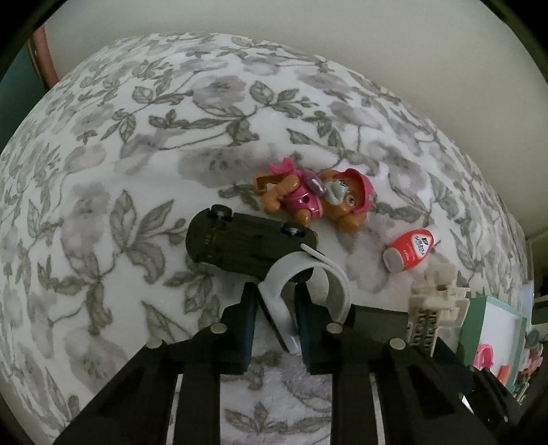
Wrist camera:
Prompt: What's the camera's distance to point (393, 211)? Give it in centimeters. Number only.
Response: 16.8

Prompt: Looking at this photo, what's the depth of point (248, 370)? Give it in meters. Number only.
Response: 0.114

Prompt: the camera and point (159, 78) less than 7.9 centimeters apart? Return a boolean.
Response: False

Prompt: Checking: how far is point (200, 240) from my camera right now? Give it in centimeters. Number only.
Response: 11.2

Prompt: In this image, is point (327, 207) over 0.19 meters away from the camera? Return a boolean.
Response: False

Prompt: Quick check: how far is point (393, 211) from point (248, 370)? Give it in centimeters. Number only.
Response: 17.3

